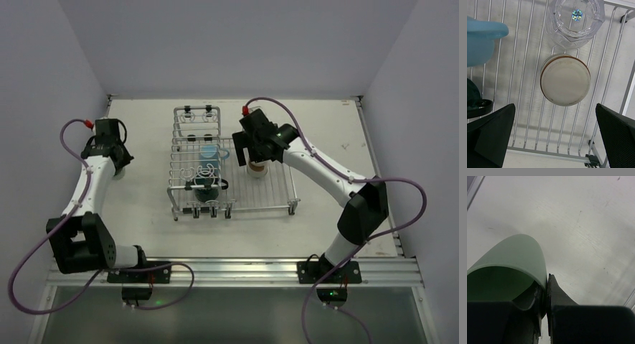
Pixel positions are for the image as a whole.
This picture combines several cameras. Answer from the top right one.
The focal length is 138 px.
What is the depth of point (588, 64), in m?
0.304
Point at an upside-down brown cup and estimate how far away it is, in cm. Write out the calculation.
Location: (565, 79)
Opposite edges: (540, 78), (590, 81)
Span in the image = sqrt((590 - 540)^2 + (81 - 78)^2) = 50 px
Actual span: about 6.6 cm
Distance = focal length * actual span / span in the image = 138 * 6.6 / 50 = 18.2 cm
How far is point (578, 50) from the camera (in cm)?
29.2
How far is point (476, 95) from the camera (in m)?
0.248
